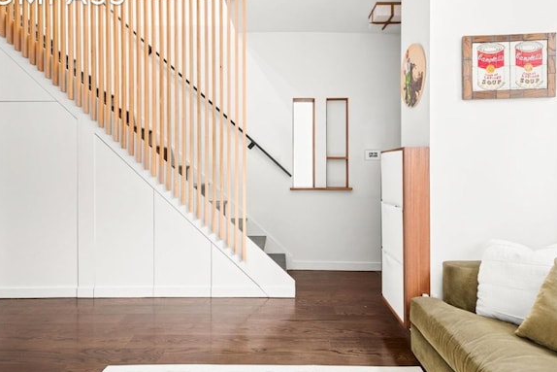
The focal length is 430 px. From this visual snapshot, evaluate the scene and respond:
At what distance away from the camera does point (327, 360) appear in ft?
8.34

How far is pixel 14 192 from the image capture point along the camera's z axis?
3878mm

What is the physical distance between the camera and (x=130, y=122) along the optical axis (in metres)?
3.85

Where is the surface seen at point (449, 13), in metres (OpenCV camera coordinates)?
(1.10, -1.11, 2.74)

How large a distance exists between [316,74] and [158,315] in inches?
126

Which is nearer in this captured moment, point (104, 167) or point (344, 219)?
point (104, 167)

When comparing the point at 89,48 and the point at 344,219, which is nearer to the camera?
the point at 89,48

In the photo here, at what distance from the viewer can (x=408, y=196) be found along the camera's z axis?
2.67 metres

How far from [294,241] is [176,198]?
170cm

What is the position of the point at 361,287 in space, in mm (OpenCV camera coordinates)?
(825, 1014, 4236)

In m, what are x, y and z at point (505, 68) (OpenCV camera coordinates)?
(1.43, -0.74, 2.70)

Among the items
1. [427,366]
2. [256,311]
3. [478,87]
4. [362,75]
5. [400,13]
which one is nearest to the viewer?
[427,366]

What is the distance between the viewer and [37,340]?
2.85 metres

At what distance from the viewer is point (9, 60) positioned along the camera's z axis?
3.85 m

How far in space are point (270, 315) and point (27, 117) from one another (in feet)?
9.24

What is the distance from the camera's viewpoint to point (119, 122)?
3859 mm

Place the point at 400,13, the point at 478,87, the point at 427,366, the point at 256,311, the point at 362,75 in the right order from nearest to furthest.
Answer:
the point at 427,366, the point at 478,87, the point at 256,311, the point at 400,13, the point at 362,75

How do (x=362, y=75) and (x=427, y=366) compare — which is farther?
(x=362, y=75)

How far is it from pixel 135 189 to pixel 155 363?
1.81 metres

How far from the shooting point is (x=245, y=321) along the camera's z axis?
325 cm

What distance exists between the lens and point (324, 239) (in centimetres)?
505

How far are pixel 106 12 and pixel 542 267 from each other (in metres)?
3.89

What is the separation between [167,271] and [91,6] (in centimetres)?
251
